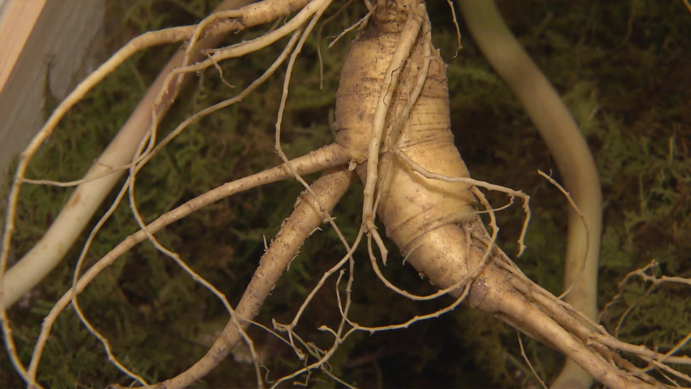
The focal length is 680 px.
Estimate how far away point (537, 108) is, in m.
0.215
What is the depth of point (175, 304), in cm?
23.3
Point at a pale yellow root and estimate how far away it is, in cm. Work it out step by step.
Pixel: (179, 214)
Edges: (29, 363), (337, 145)
Size in the image = sqrt((337 - 29)^2 + (363 - 145)^2) = 377 px
Actual size: about 9.5 cm
Depth = focal length * actual size / size in the image = 680 * 9.5 / 377 = 17.1 cm
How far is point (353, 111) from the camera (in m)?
0.173
